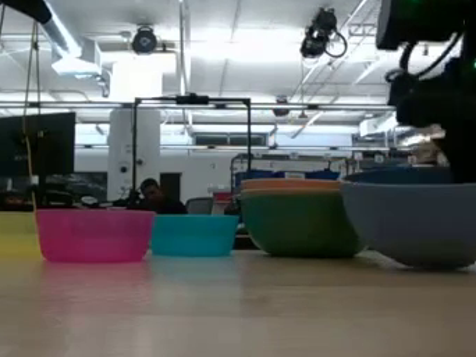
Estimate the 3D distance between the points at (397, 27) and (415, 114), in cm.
9.1
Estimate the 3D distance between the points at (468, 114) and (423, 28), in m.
0.106
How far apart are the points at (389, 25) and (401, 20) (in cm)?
1.1
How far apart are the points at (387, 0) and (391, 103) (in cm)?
9.6
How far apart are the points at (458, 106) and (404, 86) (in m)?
0.097
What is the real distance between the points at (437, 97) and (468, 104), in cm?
2.3
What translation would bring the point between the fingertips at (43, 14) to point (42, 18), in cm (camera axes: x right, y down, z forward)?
-0.4, 0.1, 0.8
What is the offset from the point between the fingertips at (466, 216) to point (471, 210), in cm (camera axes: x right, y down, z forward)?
-0.2, -0.6, -0.9
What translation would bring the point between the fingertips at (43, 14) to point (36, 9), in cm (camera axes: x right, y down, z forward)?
-0.1, 0.0, -1.2
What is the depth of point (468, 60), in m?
0.403
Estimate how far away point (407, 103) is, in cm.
37.8
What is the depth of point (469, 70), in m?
0.401
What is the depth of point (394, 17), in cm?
40.2
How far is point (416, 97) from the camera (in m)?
0.372
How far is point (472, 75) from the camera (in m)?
0.398
